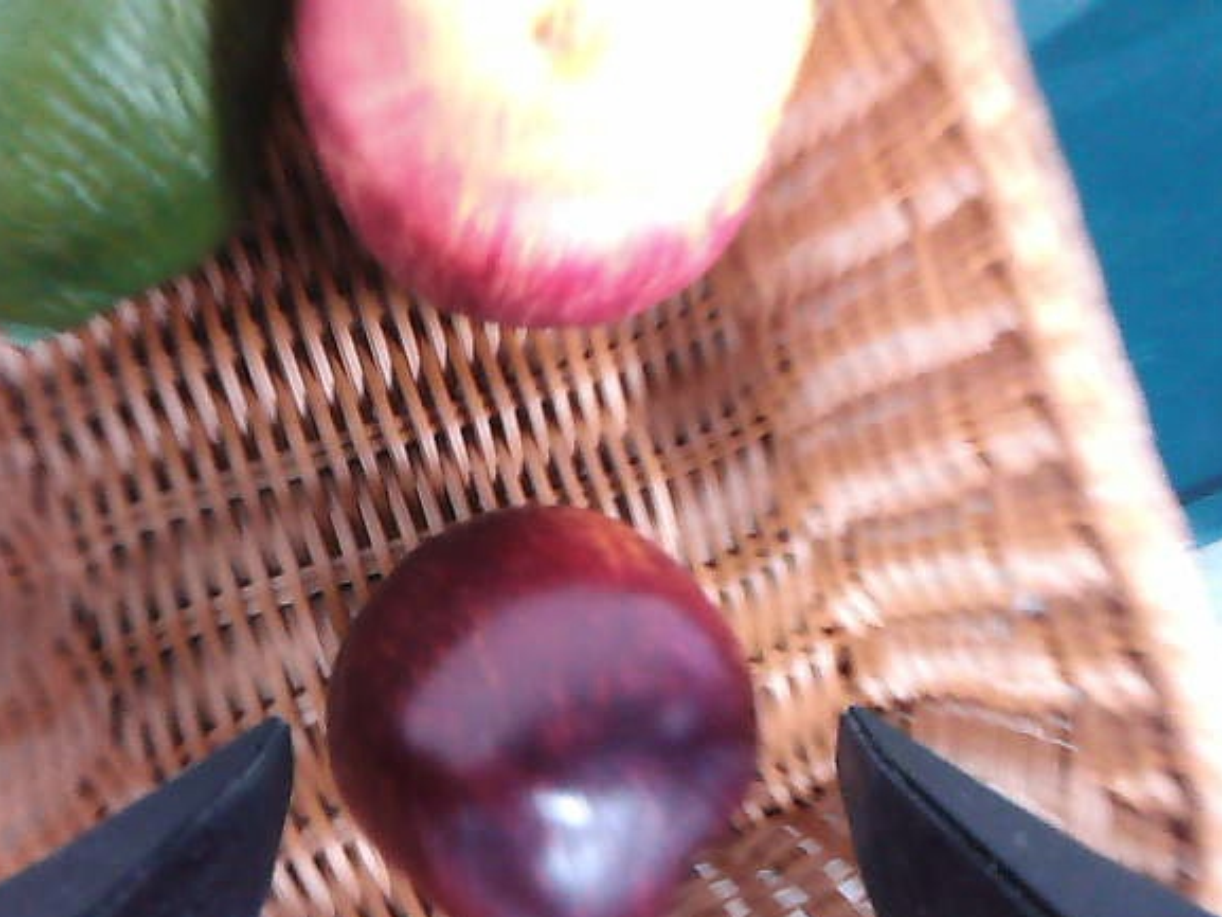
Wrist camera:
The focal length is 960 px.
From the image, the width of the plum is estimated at 56 mm.
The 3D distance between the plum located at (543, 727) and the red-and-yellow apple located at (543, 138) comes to 73 mm.
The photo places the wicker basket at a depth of 164 mm.
